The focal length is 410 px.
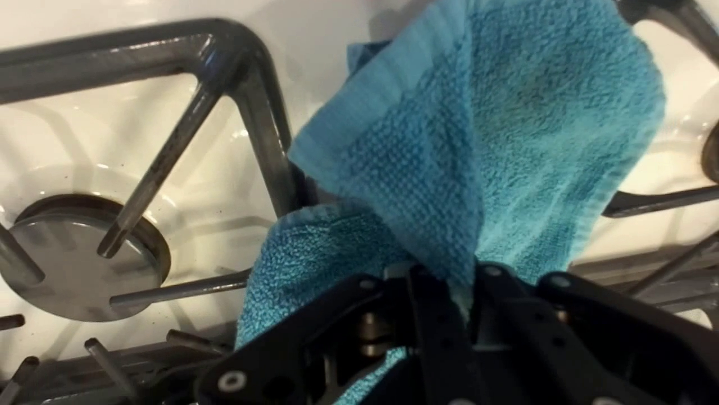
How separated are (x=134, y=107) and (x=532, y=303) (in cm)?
19.9

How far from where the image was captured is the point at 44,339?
0.295 meters

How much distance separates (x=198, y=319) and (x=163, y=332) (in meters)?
0.029

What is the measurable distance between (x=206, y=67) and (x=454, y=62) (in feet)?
0.317

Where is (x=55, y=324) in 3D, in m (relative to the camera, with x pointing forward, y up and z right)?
(0.288, -0.083, -0.215)

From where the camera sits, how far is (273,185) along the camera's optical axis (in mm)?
210

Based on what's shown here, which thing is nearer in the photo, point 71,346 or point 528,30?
point 528,30

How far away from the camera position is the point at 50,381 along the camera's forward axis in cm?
29.4

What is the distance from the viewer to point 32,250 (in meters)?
0.215

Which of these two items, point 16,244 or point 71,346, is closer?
point 16,244

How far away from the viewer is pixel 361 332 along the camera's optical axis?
0.393 ft

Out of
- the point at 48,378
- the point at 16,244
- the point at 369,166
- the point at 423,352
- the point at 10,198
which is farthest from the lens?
the point at 48,378

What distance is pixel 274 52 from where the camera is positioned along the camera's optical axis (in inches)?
6.68

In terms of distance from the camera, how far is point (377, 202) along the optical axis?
0.128 meters

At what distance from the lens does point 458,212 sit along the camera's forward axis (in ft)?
0.408

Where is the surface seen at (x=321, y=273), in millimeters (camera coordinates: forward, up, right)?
(147, -24, -15)

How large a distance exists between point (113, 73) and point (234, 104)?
0.053 m

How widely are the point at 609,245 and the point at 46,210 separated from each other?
1.172 ft

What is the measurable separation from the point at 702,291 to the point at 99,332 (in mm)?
426

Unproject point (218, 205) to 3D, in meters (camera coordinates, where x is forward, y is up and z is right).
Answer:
(0.243, 0.000, -0.085)

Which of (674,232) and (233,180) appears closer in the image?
(233,180)

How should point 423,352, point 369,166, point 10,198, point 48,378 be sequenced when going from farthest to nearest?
point 48,378 > point 10,198 > point 369,166 > point 423,352

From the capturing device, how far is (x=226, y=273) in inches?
10.95
